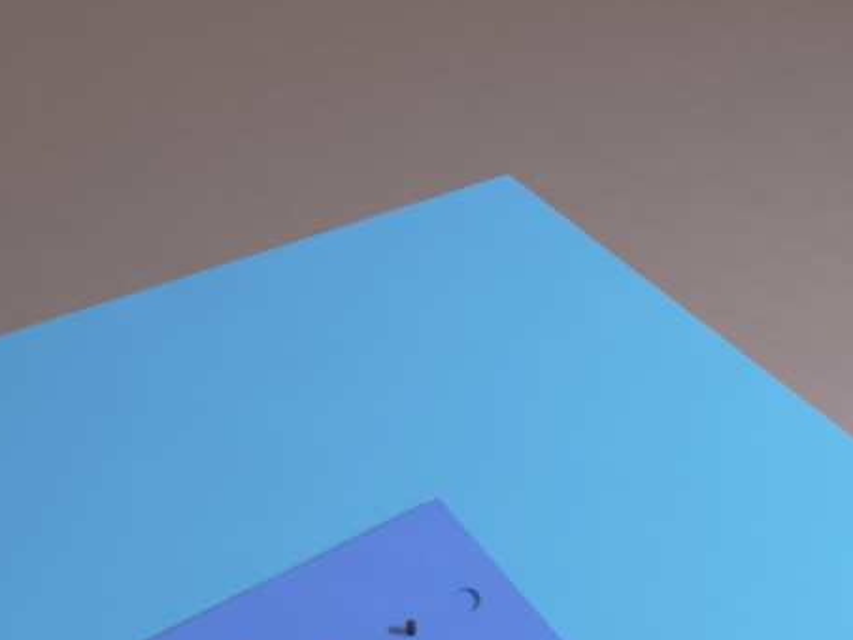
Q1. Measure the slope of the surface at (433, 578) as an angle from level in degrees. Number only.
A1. 0

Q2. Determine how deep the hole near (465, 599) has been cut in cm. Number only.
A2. 0.3

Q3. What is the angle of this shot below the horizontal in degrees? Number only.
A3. 38

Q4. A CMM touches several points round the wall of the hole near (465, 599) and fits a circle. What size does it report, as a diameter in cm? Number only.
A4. 1.8

